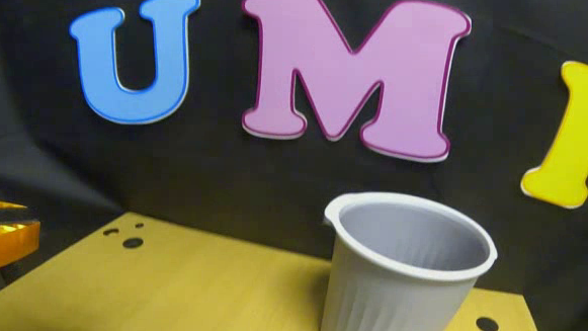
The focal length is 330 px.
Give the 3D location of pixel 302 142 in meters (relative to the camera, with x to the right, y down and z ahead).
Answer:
(0.015, -0.049, 0.589)

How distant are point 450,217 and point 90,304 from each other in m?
0.670

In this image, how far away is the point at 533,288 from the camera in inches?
21.74

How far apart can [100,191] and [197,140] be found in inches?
15.68

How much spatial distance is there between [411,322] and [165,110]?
0.603 metres

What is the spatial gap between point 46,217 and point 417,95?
95.7 centimetres

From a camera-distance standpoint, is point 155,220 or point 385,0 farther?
point 155,220

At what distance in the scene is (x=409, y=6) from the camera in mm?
429

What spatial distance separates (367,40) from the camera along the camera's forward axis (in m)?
0.473

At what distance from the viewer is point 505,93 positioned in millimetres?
443

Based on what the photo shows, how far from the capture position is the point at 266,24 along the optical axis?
50.2 centimetres

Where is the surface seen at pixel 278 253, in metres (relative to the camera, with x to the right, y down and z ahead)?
(-0.034, 0.228, 0.717)

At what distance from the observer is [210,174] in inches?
26.72

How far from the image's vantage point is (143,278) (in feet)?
1.886

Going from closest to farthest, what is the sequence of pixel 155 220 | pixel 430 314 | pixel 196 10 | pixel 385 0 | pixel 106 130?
1. pixel 430 314
2. pixel 385 0
3. pixel 196 10
4. pixel 106 130
5. pixel 155 220

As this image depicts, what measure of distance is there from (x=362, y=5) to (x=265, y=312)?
0.610m

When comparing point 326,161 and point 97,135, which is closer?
point 326,161

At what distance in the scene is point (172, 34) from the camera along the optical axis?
0.546 m

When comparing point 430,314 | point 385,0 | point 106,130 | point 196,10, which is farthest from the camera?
point 106,130

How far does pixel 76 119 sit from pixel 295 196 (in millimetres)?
599

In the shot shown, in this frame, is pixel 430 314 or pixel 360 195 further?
pixel 360 195

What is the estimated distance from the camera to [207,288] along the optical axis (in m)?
0.567

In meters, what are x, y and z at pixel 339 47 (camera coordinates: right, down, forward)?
(0.075, -0.220, 0.492)
